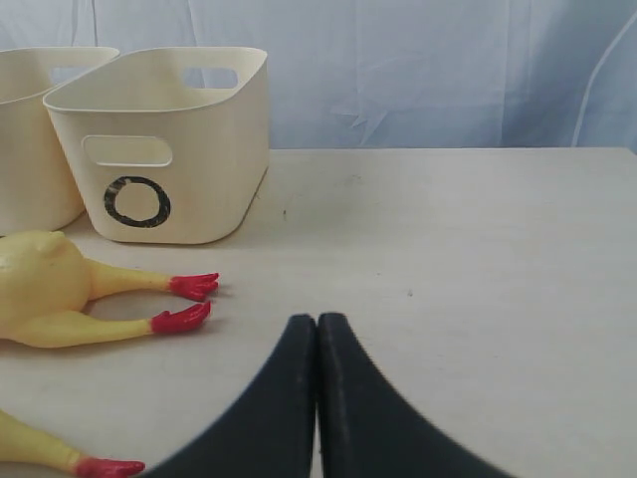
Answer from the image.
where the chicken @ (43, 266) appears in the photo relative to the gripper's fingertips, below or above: above
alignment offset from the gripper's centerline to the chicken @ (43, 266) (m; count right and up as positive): -0.20, -0.09
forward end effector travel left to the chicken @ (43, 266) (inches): 9
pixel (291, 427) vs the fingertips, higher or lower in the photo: lower
